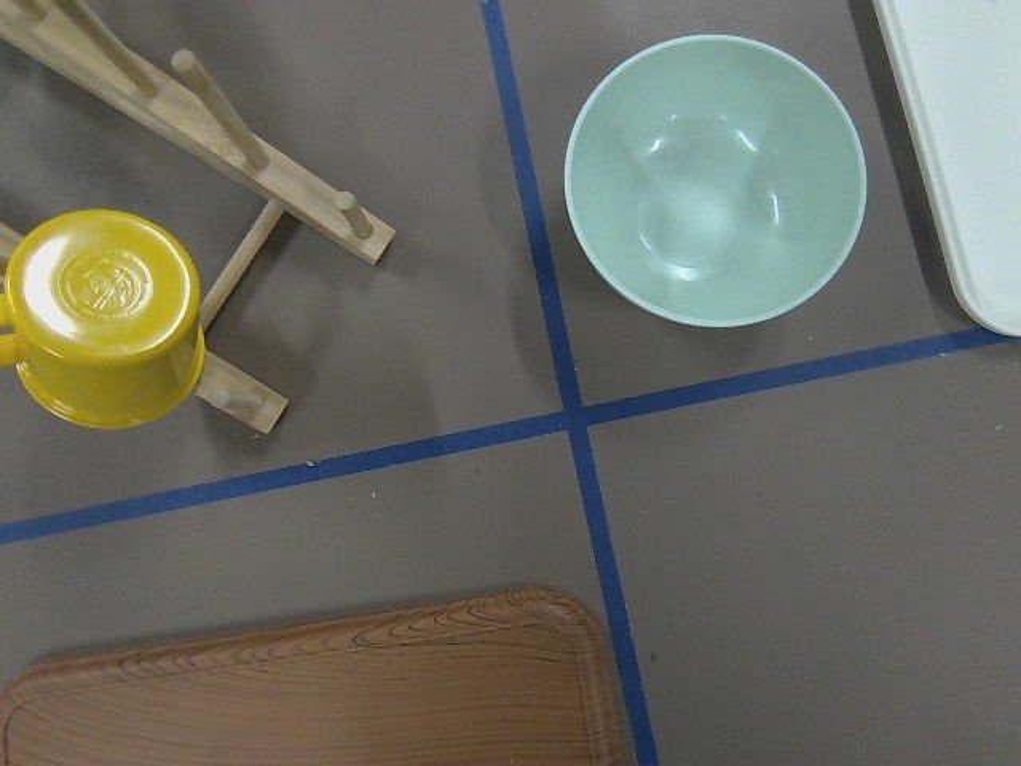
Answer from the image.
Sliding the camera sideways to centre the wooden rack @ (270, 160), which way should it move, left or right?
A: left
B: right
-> A
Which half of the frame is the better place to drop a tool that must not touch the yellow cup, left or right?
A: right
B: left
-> A
